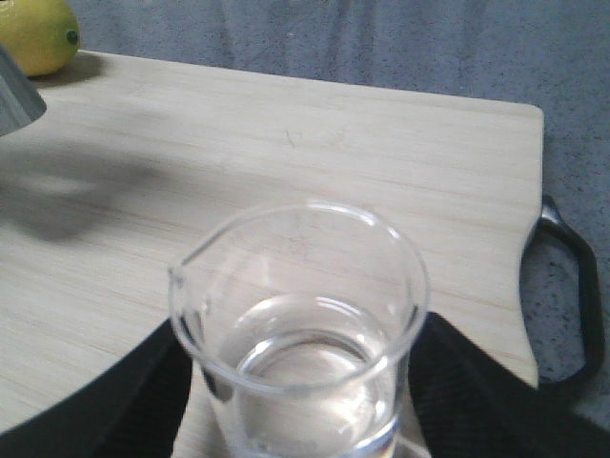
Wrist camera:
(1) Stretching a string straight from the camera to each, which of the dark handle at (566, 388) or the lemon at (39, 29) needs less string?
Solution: The dark handle
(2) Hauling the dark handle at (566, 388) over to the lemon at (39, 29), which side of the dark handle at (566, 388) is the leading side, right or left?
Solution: Left
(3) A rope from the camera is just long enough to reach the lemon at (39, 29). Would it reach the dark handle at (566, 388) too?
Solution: Yes
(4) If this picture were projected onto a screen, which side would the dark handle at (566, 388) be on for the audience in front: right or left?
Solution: Right
